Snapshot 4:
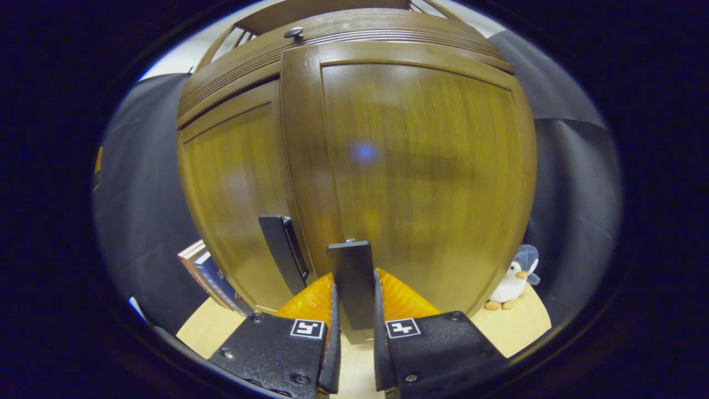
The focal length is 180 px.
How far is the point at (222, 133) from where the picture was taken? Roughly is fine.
around 17 cm
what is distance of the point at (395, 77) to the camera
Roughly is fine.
around 13 cm
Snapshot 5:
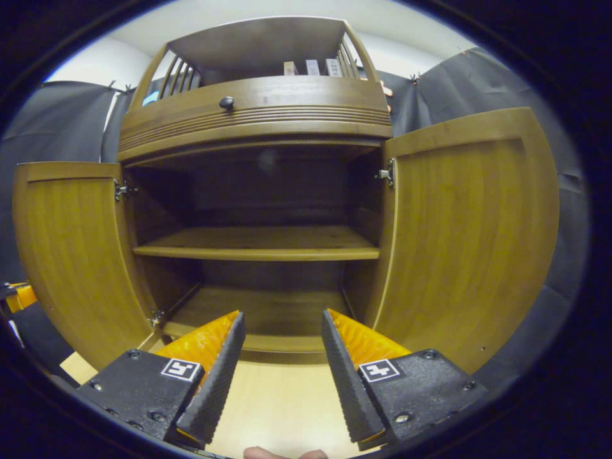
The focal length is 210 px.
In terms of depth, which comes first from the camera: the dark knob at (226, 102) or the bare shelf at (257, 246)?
the dark knob
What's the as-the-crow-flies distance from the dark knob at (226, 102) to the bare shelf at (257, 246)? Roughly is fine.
around 32 cm
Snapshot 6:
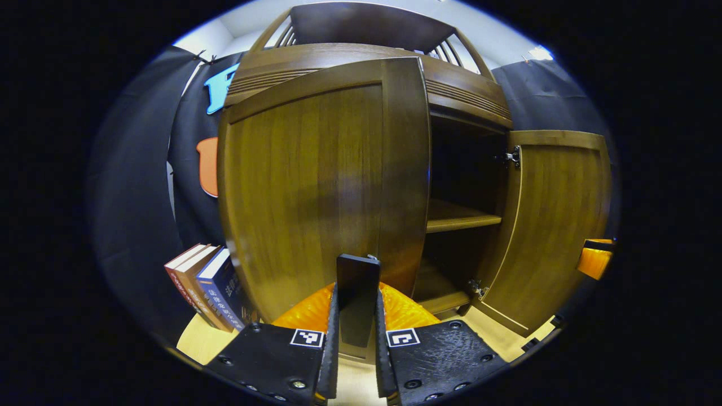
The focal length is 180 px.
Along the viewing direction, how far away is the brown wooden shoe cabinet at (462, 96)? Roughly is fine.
around 21 cm
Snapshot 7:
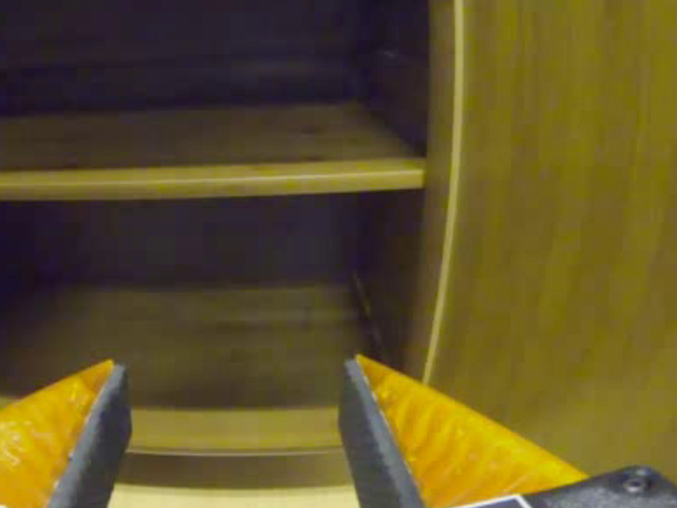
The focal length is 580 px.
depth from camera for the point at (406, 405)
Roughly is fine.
around 14 cm
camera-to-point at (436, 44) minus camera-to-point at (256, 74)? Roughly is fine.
around -27 cm
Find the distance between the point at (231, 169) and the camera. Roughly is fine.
around 38 cm
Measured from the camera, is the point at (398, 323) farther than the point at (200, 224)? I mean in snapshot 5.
nope
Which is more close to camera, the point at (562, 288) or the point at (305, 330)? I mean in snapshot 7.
the point at (562, 288)
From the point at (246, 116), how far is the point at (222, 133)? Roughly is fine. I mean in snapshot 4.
around 5 cm
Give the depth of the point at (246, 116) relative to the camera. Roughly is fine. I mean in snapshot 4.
around 16 cm
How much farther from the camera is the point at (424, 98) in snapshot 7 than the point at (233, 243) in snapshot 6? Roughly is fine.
17 cm
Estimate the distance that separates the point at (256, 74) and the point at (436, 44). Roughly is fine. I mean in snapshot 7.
around 32 cm
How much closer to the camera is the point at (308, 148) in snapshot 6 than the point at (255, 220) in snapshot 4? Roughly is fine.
7 cm
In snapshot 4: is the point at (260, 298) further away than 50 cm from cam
nope
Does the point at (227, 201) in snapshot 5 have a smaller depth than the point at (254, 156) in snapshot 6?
nope
